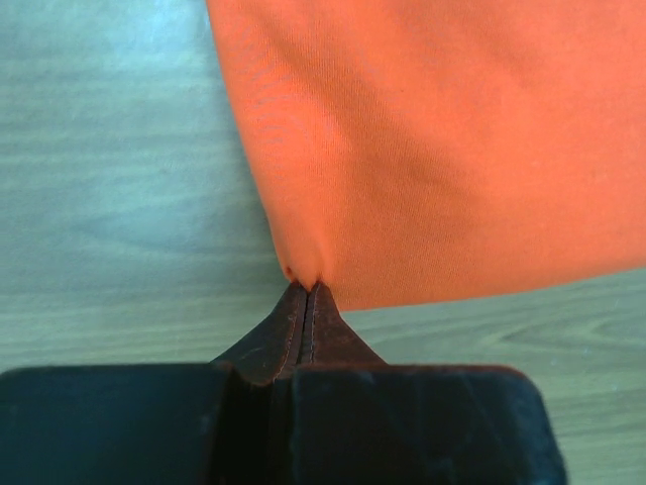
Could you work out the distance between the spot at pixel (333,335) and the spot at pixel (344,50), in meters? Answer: Approximately 0.082 meters.
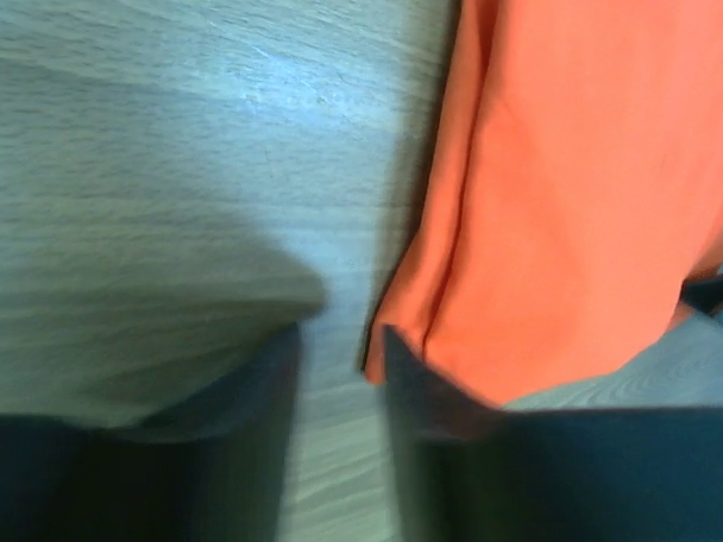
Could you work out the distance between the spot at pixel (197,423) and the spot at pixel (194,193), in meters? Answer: Approximately 0.069 meters.
